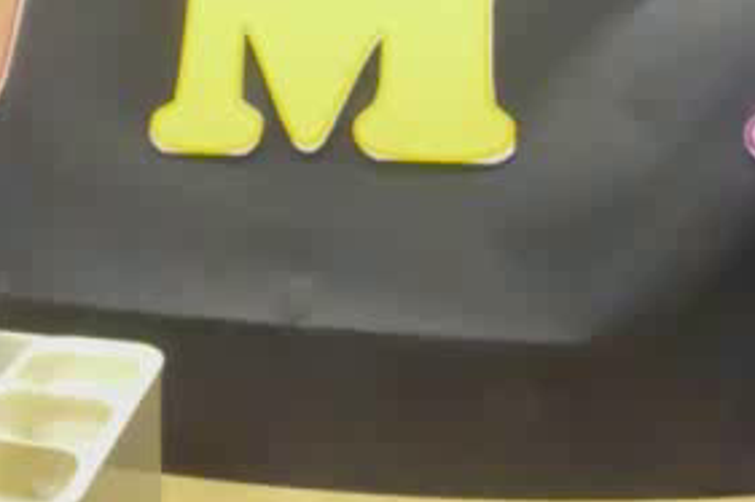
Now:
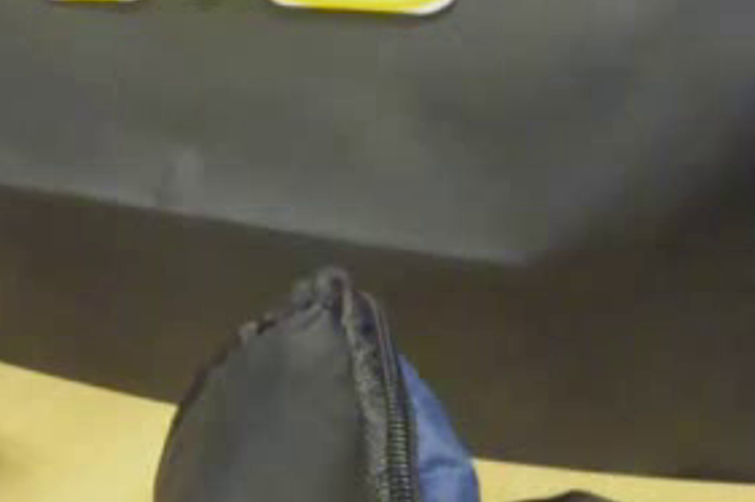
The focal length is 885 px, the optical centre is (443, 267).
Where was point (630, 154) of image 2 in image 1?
[653, 256]
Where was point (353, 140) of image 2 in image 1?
[445, 259]
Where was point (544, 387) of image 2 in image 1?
[595, 433]
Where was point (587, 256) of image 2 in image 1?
[628, 332]
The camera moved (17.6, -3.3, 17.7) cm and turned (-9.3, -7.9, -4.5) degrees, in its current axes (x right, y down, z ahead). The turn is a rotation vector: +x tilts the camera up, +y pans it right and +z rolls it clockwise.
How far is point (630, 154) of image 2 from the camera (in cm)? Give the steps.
In image 1: (653, 256)
Lens distortion: too large to triangulate
Depth ≈ 54.0 cm
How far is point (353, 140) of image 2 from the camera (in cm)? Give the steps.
In image 1: (445, 259)
Lens distortion: too large to triangulate
Depth ≈ 58.8 cm
